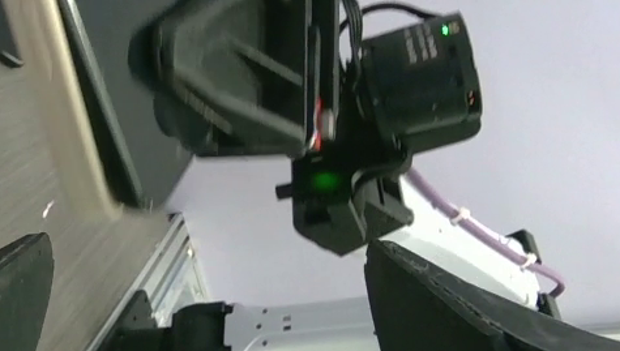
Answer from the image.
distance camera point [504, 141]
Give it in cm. 83.5
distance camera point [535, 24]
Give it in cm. 77.8
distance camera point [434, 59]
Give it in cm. 30.1
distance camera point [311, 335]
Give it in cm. 56.3
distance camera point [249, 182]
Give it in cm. 88.2
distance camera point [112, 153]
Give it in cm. 13.0
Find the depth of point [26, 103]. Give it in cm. 53.5
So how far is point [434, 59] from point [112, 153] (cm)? 20.9
